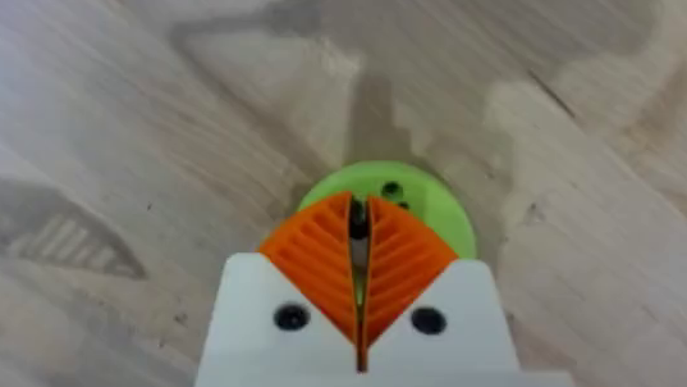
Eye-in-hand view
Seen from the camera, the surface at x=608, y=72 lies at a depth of 21.0 cm.
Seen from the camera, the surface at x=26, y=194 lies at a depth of 23.5 cm.
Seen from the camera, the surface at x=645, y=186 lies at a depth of 22.5 cm.
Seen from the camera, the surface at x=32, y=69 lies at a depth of 21.7 cm.
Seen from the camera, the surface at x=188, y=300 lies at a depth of 25.0 cm.
